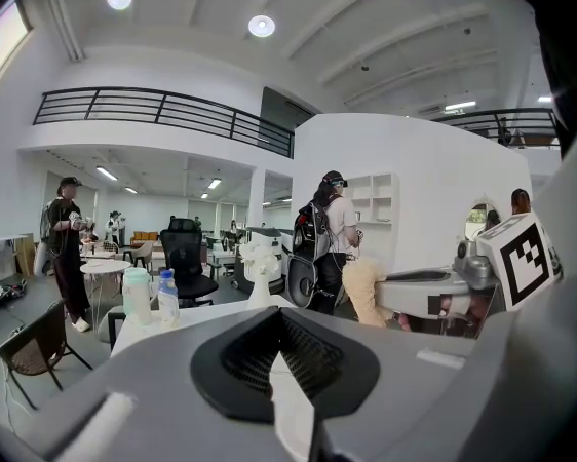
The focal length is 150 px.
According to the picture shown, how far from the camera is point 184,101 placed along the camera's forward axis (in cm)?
219.1

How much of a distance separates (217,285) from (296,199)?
2.55 meters

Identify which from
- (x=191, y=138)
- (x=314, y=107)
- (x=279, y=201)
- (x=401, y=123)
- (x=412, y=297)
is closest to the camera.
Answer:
(x=412, y=297)

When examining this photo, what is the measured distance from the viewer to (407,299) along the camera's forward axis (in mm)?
124

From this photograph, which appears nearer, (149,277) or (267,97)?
(149,277)

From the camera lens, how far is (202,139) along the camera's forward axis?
97.85 inches

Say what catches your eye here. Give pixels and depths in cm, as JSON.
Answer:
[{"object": "scrubber", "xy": [364, 286], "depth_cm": 14.9}]

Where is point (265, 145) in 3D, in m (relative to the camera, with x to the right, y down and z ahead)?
(-0.543, -2.113, 3.489)

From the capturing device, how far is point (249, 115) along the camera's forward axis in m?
3.10

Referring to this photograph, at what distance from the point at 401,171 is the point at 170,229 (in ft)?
10.11

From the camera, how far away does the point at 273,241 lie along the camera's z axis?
244.0 centimetres

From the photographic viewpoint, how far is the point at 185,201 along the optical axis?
5173mm

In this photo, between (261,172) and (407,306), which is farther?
(261,172)

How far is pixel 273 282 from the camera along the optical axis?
8.165 feet

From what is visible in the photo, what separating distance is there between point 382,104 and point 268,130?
346.7 centimetres

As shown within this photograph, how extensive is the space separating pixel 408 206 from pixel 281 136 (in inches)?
132.30

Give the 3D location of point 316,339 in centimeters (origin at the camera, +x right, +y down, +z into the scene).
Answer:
(1.4, 5.1, 6.4)

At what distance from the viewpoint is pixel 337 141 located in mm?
2647
